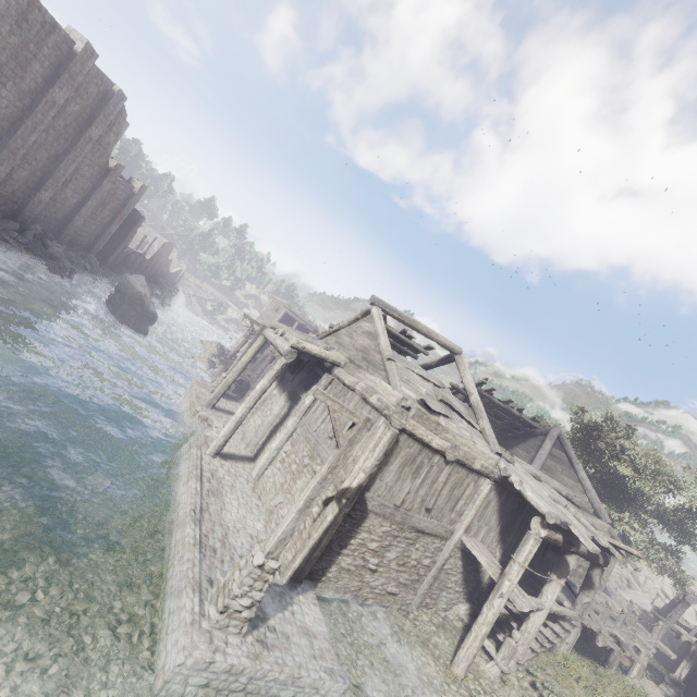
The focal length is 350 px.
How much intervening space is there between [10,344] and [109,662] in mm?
13143

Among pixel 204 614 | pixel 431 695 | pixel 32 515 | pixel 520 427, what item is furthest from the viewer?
pixel 520 427

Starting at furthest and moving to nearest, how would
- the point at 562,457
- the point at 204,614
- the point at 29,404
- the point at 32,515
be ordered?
the point at 562,457
the point at 29,404
the point at 32,515
the point at 204,614

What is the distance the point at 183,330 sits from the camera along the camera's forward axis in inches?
1714

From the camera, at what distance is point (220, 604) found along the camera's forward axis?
22.8 feet

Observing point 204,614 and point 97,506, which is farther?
point 97,506

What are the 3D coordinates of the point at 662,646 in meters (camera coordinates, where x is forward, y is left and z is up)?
(15.09, -13.61, -12.90)

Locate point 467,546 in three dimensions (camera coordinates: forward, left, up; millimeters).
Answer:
(11805, -4039, -6695)

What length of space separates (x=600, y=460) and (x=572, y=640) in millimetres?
15421

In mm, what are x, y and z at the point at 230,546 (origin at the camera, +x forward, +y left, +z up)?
(9312, 3158, -5282)

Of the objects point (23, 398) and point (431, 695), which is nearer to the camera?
point (431, 695)

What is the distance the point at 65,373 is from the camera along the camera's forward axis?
14539 mm

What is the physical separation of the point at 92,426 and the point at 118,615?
7.48 metres

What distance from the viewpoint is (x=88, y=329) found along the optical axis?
69.5 feet

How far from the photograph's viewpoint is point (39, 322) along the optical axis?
17.1 m

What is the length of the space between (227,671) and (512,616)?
454 inches

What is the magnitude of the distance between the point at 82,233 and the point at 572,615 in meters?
43.6

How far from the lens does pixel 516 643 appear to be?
440 inches

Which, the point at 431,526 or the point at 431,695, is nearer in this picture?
the point at 431,695

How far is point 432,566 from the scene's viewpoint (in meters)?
11.9

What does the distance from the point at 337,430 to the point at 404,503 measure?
5.11m

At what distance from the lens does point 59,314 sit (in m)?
20.1

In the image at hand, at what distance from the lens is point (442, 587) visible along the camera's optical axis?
1232 cm
